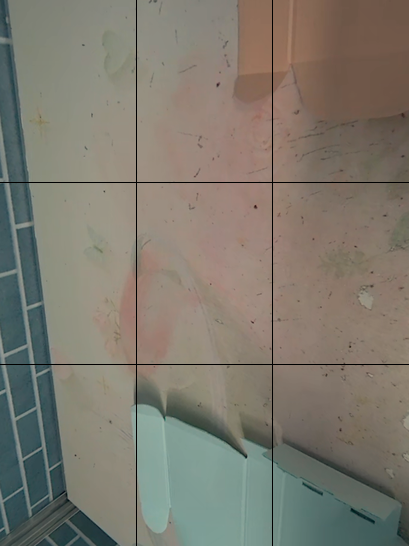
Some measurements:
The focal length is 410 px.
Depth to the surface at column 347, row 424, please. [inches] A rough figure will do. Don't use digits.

thirteen inches

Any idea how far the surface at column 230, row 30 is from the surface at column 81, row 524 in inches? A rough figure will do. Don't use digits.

thirty-three inches

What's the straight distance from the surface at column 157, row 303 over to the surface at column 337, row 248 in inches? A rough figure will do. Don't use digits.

eight inches

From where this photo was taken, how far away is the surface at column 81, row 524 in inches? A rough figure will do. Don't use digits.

thirty-one inches

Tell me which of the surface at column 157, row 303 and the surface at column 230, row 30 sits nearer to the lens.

the surface at column 230, row 30

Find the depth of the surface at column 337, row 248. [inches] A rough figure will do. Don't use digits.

twelve inches

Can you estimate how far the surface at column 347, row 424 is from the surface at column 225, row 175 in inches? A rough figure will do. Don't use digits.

nine inches

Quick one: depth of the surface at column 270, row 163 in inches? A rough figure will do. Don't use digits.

twelve inches

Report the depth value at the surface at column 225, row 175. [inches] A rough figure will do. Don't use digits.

thirteen inches

